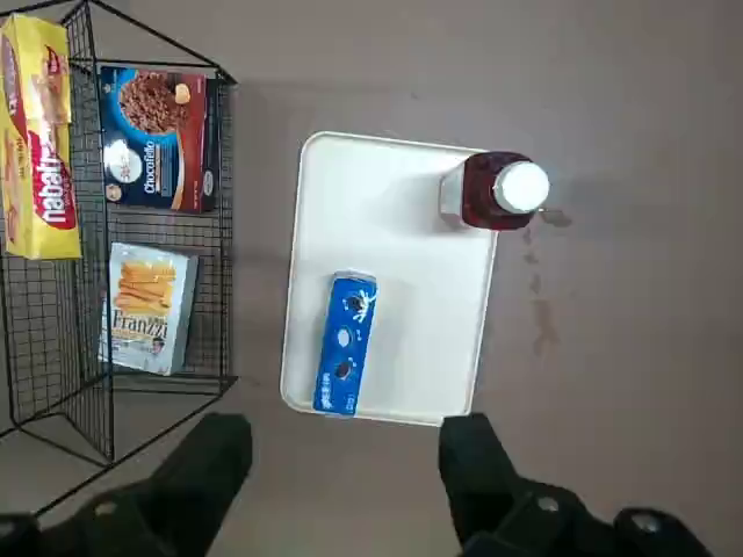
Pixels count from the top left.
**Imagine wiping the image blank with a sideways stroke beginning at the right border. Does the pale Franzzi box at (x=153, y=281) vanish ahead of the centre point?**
no

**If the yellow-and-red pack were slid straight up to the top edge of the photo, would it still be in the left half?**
yes

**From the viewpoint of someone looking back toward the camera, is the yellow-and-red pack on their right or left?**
right

